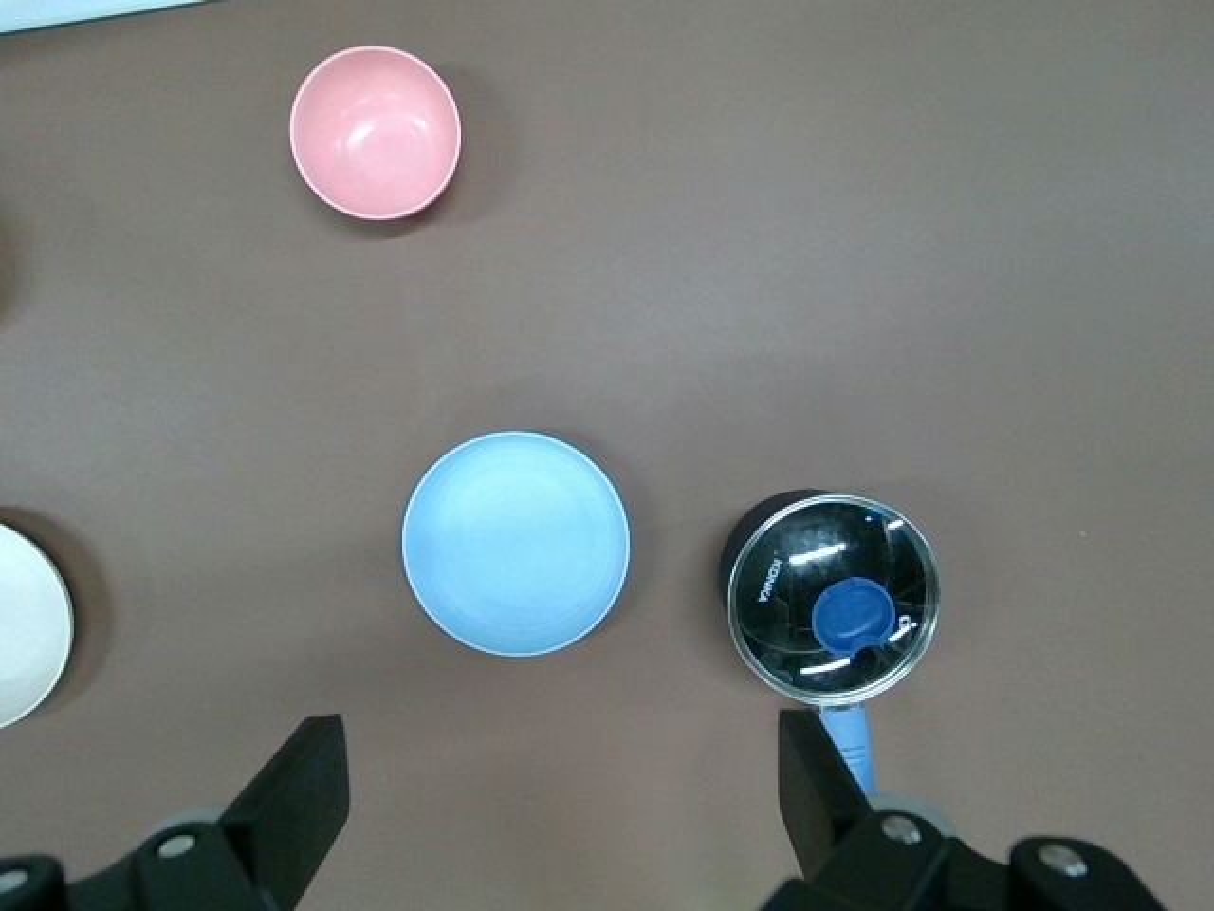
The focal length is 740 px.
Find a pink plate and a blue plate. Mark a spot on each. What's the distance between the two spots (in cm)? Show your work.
Pink plate: at (372, 114), depth ≈ 62.8 cm
Blue plate: at (516, 522), depth ≈ 66.4 cm
Difference across the image ≈ 37.4 cm
Depth difference = 66.4 - 62.8 = 3.6 cm
Total distance = √(difference across the image² + depth difference²) = √(37.4² + 3.6²) = 37.6 cm
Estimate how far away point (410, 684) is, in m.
0.681
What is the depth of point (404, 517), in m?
0.639
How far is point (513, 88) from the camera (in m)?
0.632
